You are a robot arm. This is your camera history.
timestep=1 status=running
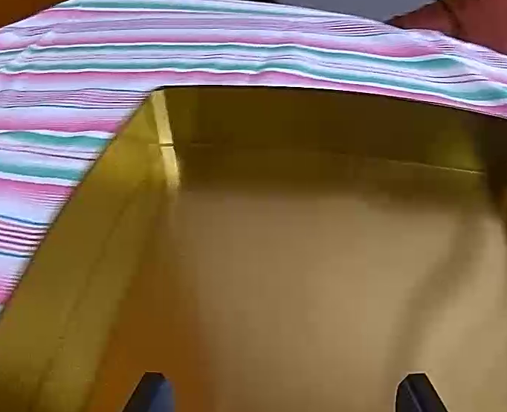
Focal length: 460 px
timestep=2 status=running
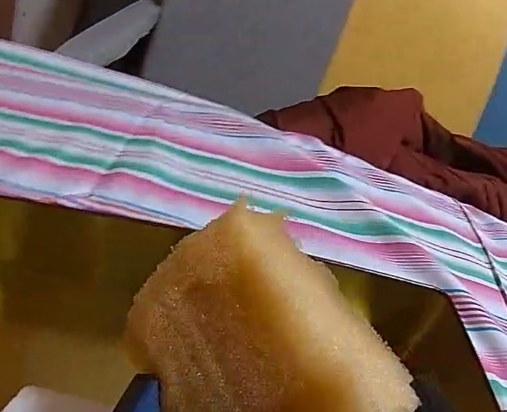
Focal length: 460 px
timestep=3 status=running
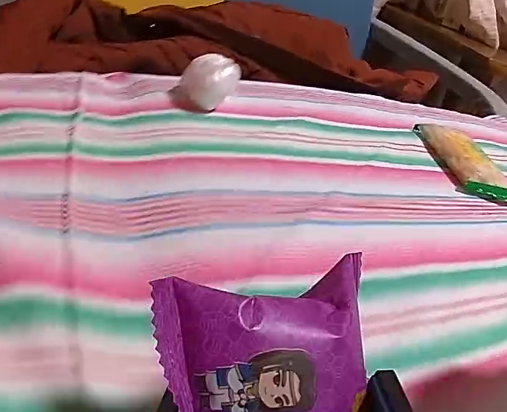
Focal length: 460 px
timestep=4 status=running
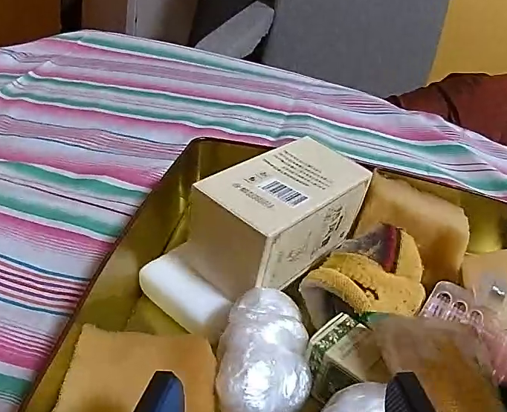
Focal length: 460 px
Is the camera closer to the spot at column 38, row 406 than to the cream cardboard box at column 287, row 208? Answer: Yes.
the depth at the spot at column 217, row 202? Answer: 20.7 cm.
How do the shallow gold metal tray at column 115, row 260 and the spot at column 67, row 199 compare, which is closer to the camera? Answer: The shallow gold metal tray at column 115, row 260.
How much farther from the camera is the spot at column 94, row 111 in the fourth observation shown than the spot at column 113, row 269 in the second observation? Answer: 19.3 cm.
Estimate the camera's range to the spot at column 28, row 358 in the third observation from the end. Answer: 19.2 cm.
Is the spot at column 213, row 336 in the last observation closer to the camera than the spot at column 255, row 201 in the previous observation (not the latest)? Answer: Yes.
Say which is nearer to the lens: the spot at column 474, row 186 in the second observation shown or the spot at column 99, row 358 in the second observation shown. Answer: The spot at column 99, row 358 in the second observation shown.
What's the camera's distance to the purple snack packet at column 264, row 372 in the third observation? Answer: 9.2 cm.
